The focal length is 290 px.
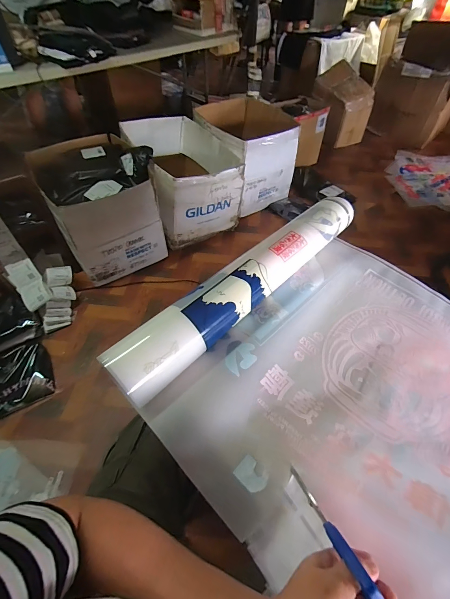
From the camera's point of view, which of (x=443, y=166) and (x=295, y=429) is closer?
(x=295, y=429)

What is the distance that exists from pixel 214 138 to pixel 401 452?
1.58m

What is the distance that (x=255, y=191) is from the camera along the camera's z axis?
1636 mm

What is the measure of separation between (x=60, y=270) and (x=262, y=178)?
114.3 cm

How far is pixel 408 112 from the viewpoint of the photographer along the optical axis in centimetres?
206.9

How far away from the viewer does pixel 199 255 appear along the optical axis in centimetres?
151.2

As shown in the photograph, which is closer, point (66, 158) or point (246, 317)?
point (246, 317)

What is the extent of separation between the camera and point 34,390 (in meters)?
1.06

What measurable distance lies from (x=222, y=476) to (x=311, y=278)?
1.311 ft

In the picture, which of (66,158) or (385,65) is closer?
(66,158)

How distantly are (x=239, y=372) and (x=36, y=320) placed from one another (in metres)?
1.08

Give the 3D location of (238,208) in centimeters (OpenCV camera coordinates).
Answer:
(7.2, -49.9, 156.8)

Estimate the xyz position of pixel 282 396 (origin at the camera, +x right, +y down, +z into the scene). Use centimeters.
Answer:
(9.3, 15.7, 46.6)

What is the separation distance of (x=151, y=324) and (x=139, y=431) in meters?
0.25

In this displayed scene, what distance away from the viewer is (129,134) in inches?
56.25

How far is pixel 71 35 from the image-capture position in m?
1.25

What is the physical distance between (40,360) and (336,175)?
2.04 metres

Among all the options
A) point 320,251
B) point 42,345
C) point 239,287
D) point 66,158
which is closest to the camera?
point 239,287

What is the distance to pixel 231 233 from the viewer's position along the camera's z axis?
1.61 m

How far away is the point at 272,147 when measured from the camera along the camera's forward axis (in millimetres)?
1510

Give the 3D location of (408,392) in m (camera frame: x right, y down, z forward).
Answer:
(0.296, 0.151, 0.461)

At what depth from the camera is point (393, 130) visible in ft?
7.11

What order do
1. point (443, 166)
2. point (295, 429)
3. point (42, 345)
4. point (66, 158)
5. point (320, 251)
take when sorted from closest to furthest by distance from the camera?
point (295, 429), point (320, 251), point (42, 345), point (66, 158), point (443, 166)
